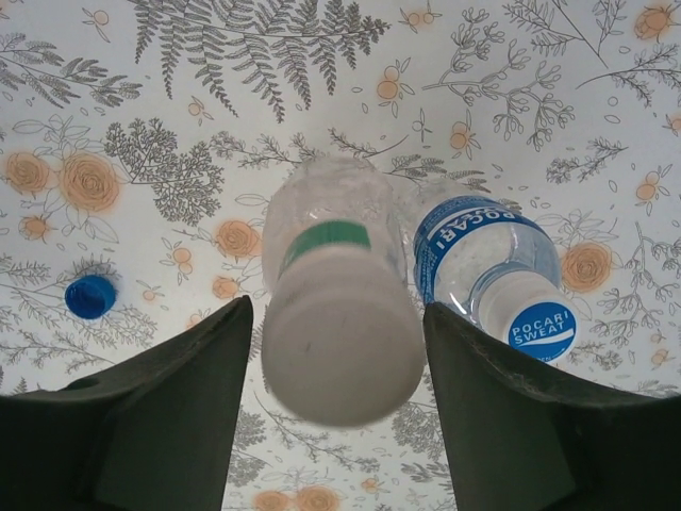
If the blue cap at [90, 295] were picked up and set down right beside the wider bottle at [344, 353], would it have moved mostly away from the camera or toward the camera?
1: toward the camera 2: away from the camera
1: toward the camera
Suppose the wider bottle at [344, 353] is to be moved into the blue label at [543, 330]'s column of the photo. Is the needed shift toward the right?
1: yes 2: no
1: yes
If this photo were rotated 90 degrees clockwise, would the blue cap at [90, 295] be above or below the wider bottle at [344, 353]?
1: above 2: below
1: above
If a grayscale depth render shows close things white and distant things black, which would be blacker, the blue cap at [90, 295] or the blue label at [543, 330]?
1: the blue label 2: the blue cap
2: the blue cap
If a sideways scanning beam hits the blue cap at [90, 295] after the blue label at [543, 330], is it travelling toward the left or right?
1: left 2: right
1: left
